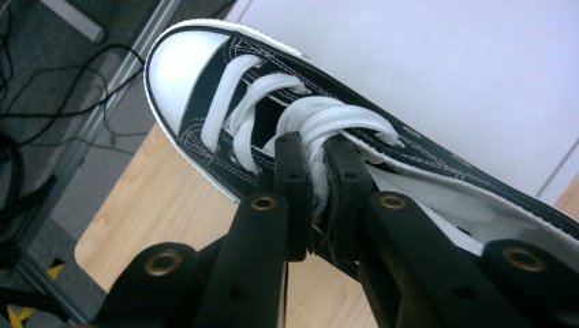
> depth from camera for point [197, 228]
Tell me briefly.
About 16.2 inches.
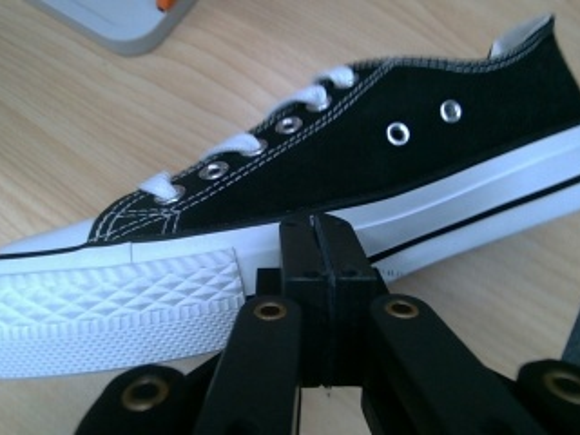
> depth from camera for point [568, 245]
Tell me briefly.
About 8.2 inches.
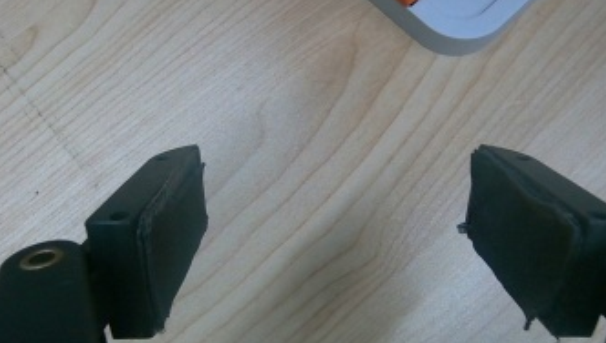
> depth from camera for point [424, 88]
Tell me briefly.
About 6.5 inches.
